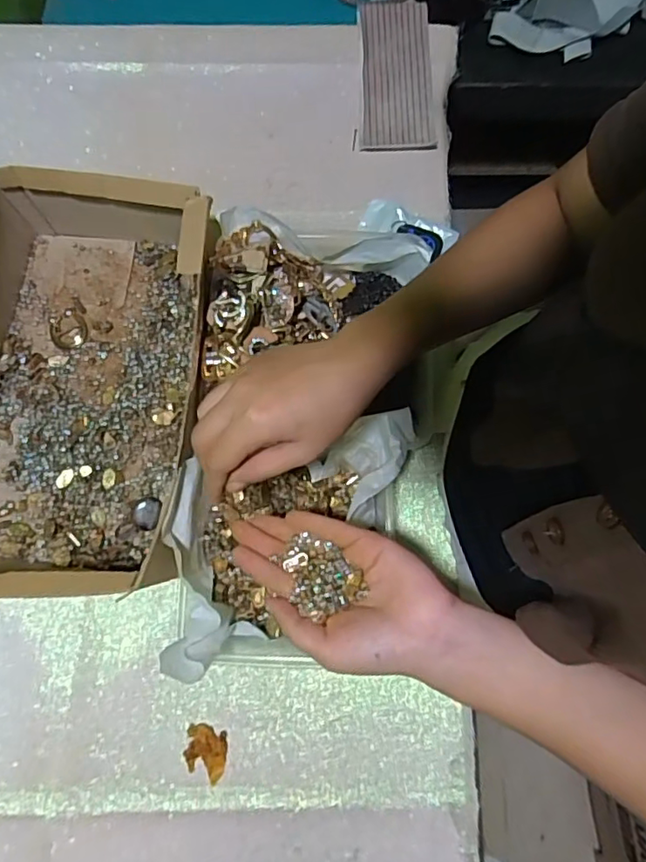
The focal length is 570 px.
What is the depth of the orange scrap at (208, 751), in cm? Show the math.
Edges: (210, 725), (210, 784)
Actual size ≈ 4.8 cm
Size in pixels = 784 - 725 = 59 px
Distance from the camera = focal length × actual size / size in pixels = 570 × 4.8 / 59 = 46.4 cm
